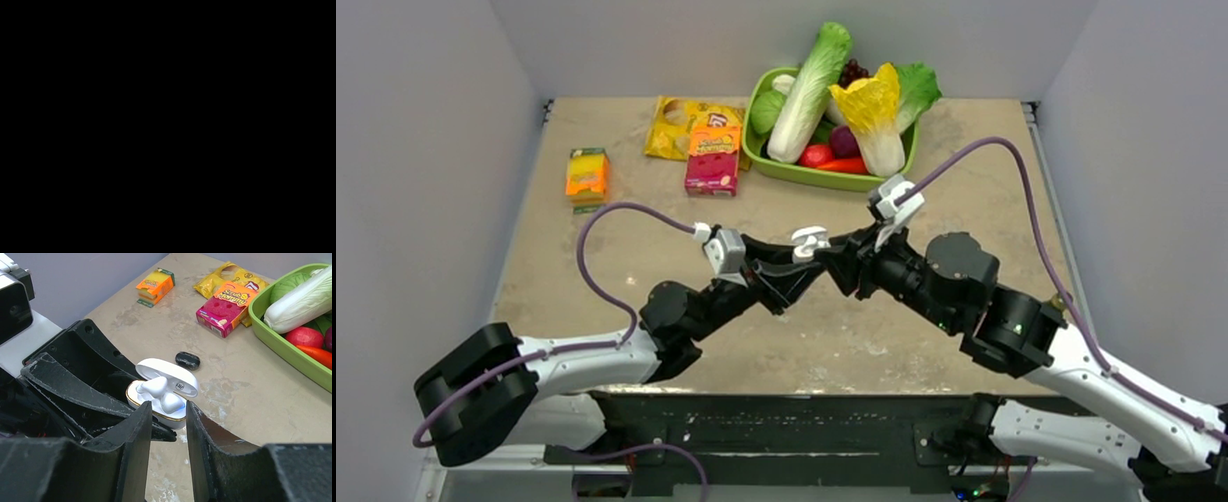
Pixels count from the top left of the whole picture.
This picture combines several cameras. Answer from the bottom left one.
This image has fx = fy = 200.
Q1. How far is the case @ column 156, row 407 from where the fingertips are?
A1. ~9 mm.

